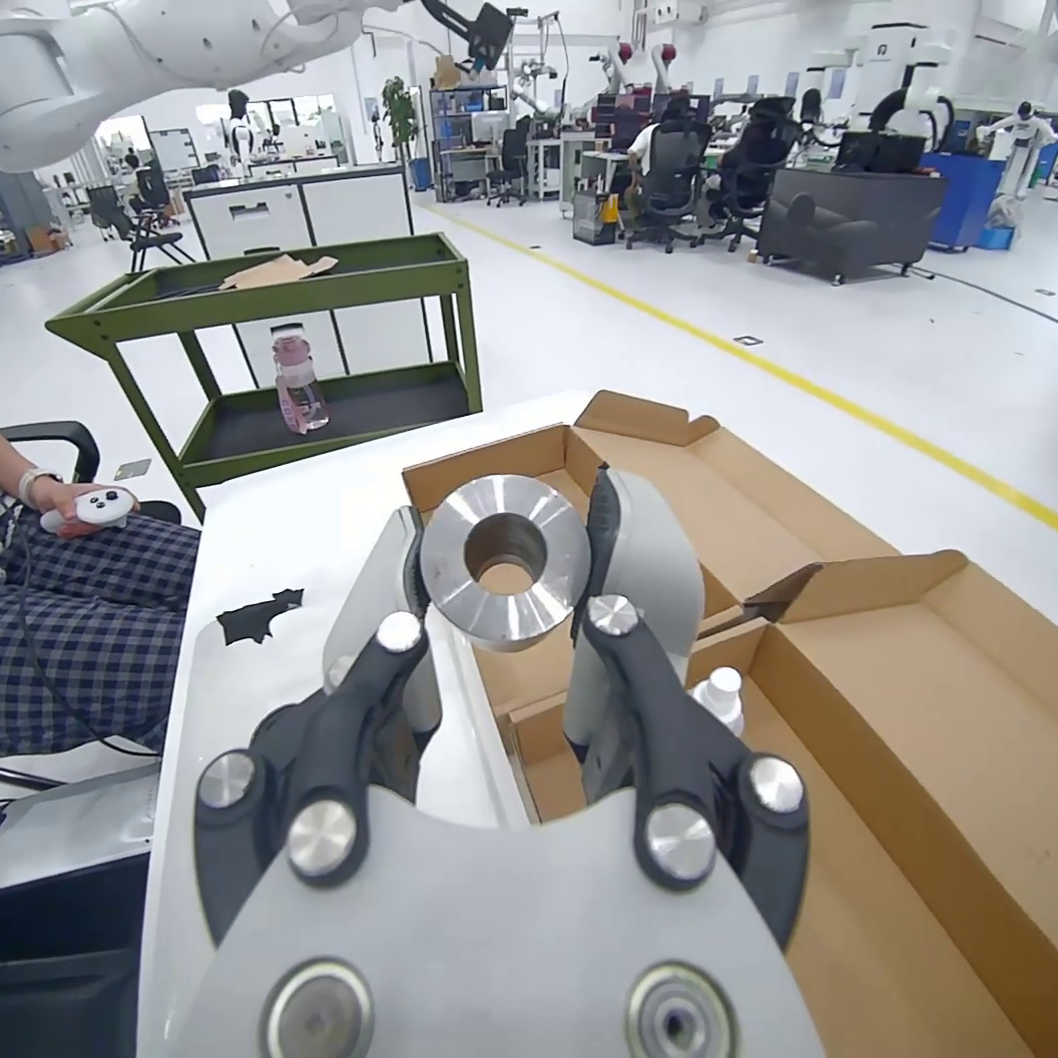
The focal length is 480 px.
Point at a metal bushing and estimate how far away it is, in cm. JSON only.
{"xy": [514, 519], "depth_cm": 11.6}
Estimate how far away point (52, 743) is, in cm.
52.4
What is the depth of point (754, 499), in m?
0.578
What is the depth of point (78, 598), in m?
0.588
